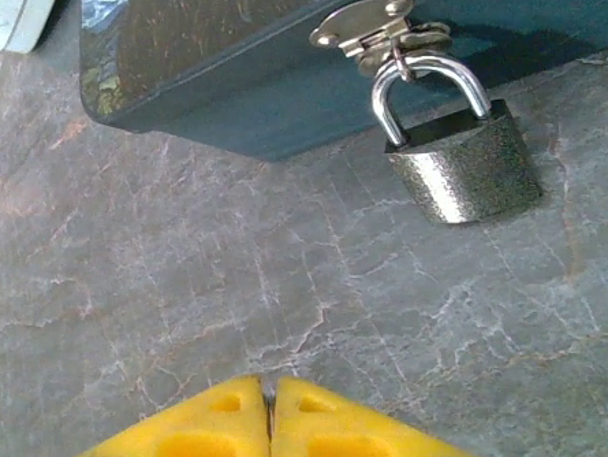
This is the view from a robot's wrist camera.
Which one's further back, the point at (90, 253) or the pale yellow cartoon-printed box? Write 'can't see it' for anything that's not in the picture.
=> can't see it
Where in the image can you see the small dark-and-silver padlock? Write 'can't see it' for anything that's not in the picture.
=> (463, 166)
From where this photo was taken, how far away is the point at (220, 342), in cm? Roughly is fine. Just the number.
=> 21
I'm trying to figure out how much farther back the point at (15, 309) is than the point at (135, 89). Any idea, in cm? Roughly is fine. Just the number.
=> 17
